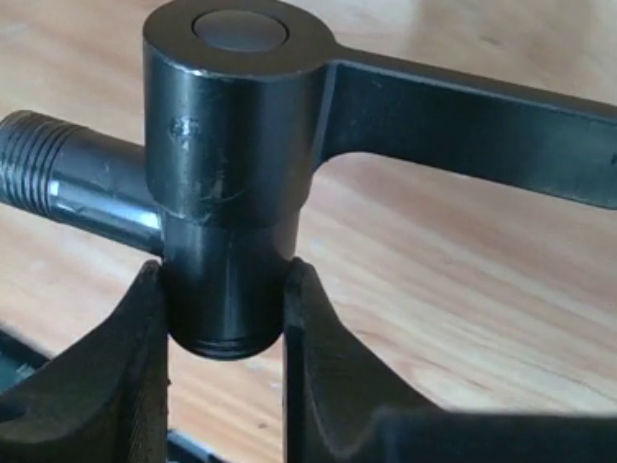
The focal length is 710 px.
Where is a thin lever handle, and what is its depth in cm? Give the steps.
Position in the image: (553, 143)
Opposite edges: (484, 177), (501, 82)
Size in the image = √((501 - 484)² + (177 - 82)²) = 97 px
Real size ≈ 1.6 cm
Depth = focal length · real size / size in the image = 710 · 1.6 / 97 = 11.7 cm
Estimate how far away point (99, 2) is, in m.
0.22
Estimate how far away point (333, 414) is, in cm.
7.3
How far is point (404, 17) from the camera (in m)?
0.18
